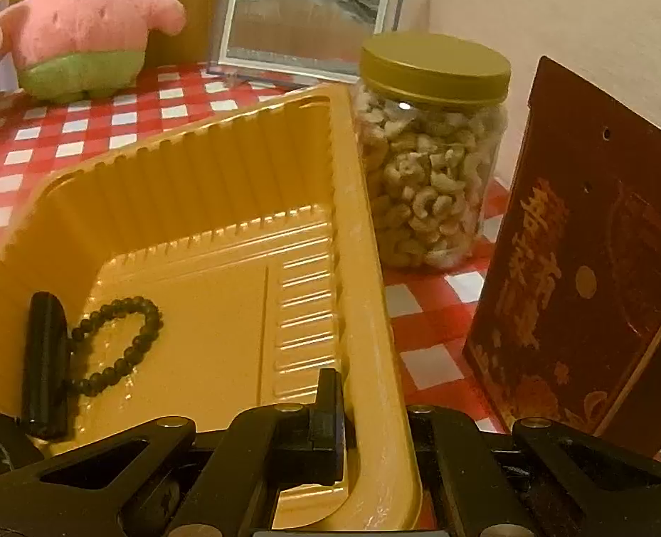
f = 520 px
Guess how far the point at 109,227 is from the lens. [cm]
The depth is 29.0 cm.
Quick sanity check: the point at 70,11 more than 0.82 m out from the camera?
no
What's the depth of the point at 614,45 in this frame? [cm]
The depth is 29.5 cm.
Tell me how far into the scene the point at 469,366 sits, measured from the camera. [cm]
Looks like 27.2 cm.
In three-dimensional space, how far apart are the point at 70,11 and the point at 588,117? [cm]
~50.9 cm
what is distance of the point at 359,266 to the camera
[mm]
It's roughly 143 mm from the lens.
